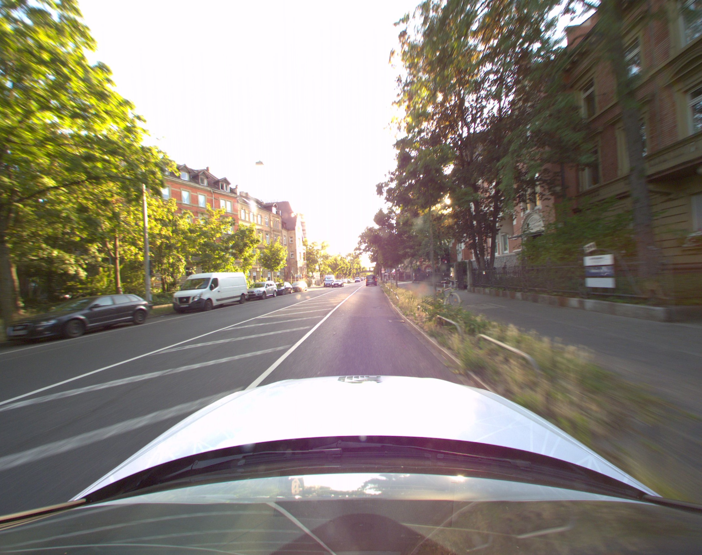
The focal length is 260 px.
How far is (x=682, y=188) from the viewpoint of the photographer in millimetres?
9725

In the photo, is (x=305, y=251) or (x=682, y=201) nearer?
(x=682, y=201)

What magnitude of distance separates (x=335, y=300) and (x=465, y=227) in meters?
9.41

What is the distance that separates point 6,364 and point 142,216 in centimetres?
1222

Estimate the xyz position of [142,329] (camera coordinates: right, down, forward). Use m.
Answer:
(-7.96, 1.96, 9.78)

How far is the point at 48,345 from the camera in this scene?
300 inches

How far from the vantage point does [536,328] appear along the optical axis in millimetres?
5707

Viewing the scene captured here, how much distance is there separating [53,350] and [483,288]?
16559 mm

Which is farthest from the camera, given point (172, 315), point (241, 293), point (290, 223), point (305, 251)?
point (305, 251)

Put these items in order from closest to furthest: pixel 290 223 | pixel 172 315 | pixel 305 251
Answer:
pixel 172 315 < pixel 290 223 < pixel 305 251

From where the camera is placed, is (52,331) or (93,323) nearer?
(52,331)

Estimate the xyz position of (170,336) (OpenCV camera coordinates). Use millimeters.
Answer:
(-5552, 1785, 7849)

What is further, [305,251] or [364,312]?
[305,251]

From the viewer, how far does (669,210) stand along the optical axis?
10.2 m

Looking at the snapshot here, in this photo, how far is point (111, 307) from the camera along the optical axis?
34.7ft

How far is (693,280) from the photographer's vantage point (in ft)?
19.8

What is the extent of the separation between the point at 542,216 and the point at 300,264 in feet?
180

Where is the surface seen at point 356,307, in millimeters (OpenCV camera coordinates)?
(18, 1616, 13440)

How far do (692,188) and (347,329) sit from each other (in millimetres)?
13287

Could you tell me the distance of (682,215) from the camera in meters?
9.78

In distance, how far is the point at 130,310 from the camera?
444 inches

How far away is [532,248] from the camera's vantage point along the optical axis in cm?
1372

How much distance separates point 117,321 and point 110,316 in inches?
15.3
